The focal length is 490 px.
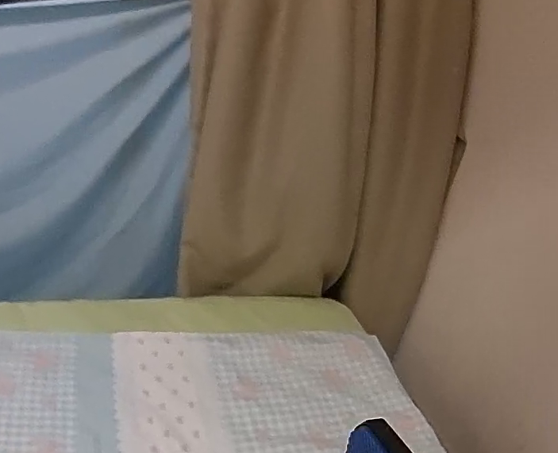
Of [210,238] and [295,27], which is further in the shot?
[210,238]

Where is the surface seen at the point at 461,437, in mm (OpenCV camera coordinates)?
(420, 425, 941)

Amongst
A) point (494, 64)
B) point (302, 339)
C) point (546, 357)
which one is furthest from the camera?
point (302, 339)

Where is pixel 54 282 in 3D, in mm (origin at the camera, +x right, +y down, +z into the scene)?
(-547, 131, 1108)

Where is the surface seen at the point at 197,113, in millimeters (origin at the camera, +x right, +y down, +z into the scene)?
(-144, -210, 889)

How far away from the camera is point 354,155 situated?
3.100ft

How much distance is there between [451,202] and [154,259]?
2.350ft

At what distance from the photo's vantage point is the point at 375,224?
1.05 meters

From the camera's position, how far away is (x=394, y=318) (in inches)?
44.64

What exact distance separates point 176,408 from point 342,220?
0.49 metres

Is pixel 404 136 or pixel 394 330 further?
pixel 394 330

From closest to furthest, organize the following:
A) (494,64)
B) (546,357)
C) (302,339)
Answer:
(546,357) < (494,64) < (302,339)

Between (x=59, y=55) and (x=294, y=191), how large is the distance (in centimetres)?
55.3

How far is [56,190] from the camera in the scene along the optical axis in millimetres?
1013

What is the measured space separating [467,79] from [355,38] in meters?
0.30

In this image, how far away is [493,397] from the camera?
2.878ft

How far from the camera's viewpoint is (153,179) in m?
1.10

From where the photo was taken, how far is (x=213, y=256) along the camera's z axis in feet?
3.30

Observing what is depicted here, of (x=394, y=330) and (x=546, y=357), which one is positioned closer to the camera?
(x=546, y=357)

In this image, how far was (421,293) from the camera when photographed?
1.14 meters

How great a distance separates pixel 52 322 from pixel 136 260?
0.930 feet

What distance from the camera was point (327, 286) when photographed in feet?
3.63

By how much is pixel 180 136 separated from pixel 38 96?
323 millimetres
